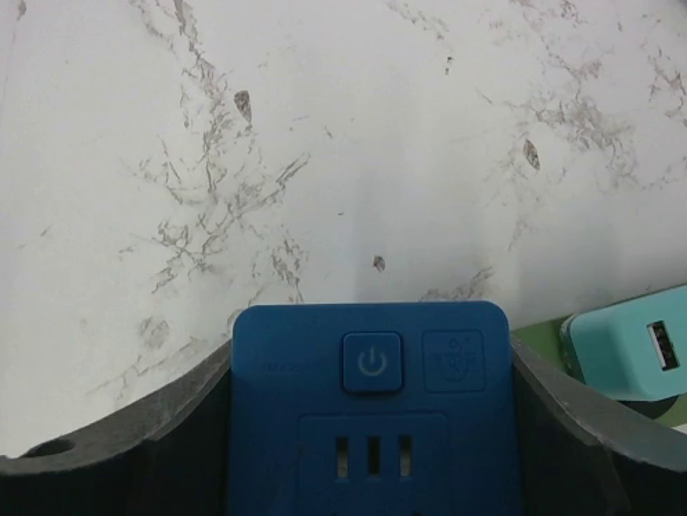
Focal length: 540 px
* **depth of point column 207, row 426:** 100 mm
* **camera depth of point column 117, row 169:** 245 mm
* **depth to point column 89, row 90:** 256 mm
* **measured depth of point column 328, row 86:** 244 mm
